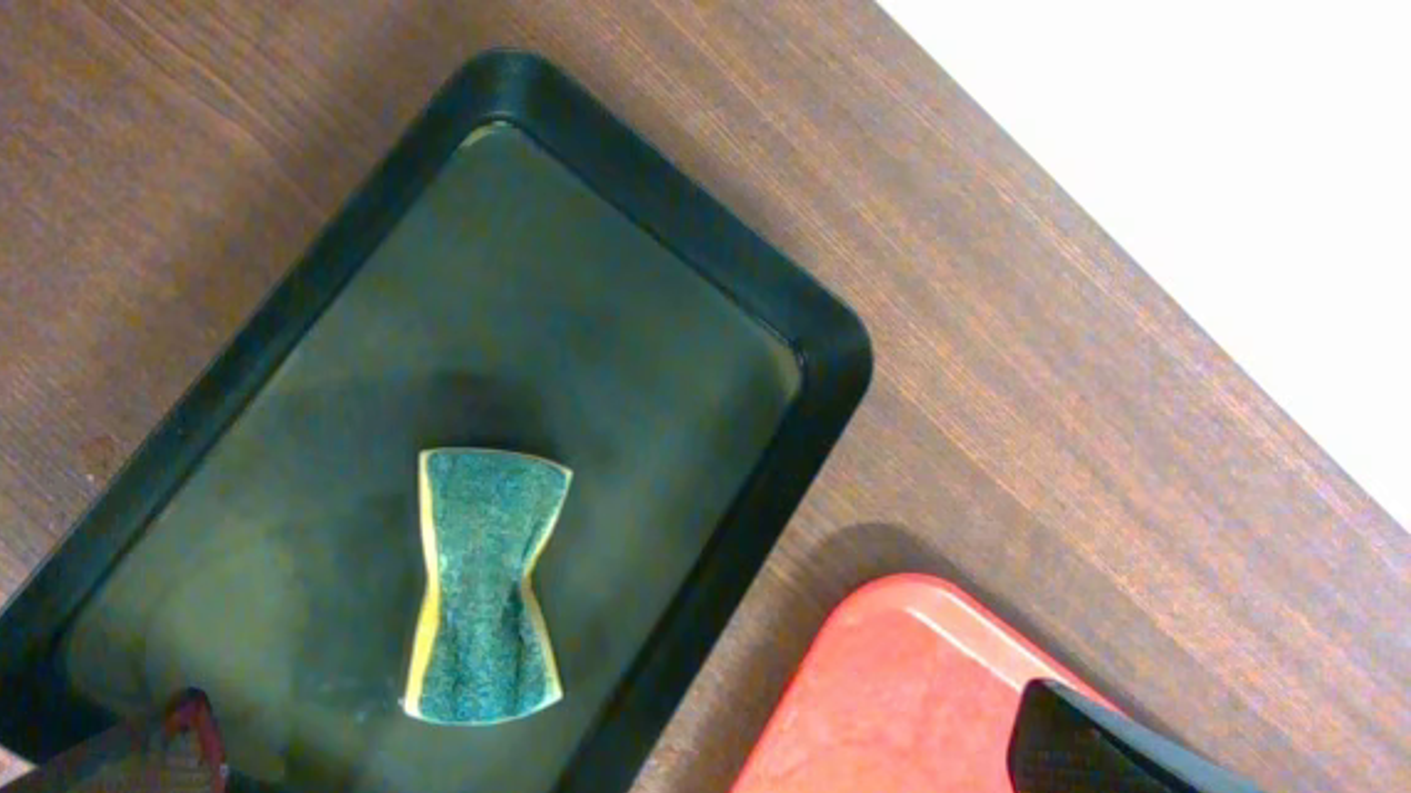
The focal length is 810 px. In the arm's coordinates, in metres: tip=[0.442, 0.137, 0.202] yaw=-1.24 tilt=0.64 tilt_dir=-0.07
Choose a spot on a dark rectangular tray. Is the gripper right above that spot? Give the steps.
Dark rectangular tray: pixel (534, 307)
Spot straight below the gripper: (467, 610)
Error right in the image ≈ 0.025 m
Error up in the image ≈ 0.114 m
Image right, in the arm's axes = (cos(yaw), sin(yaw)) = (cos(-1.24), sin(-1.24)) = (0.325, -0.946)
Image up, in the arm's axes = (-sin(yaw), cos(yaw)) = (0.946, 0.325)
Move = error right × image right + error up × image up = 0.025 × (0.325, -0.946) + 0.114 × (0.946, 0.325) = (0.116, 0.013) m
Goal = tip + move = (0.442, 0.137) + (0.116, 0.013) = (0.558, 0.150) m
Distance to move = √(0.116² + 0.013²) = 0.117 m
Lined up (within 0.02 m)? 0.117 ≥ 0.02, so no
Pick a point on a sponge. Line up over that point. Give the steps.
Sponge: pixel (480, 678)
Spot straight below the gripper: (467, 610)
Error right in the image ≈ 0.005 m
Error up in the image ≈ -0.023 m
Image right, in the arm's axes = (cos(yaw), sin(yaw)) = (cos(-1.24), sin(-1.24)) = (0.325, -0.946)
Image up, in the arm's axes = (-sin(yaw), cos(yaw)) = (0.946, 0.325)
Move = error right × image right + error up × image up = 0.005 × (0.325, -0.946) + (-0.023) × (0.946, 0.325) = (-0.020, -0.012) m
Goal = tip + move = (0.442, 0.137) + (-0.020, -0.012) = (0.422, 0.125) m
Distance to move = √((-0.020)² + (-0.012)²) = 0.023 m
Already lined up (within 0.02 m)? 0.023 ≥ 0.02, so no
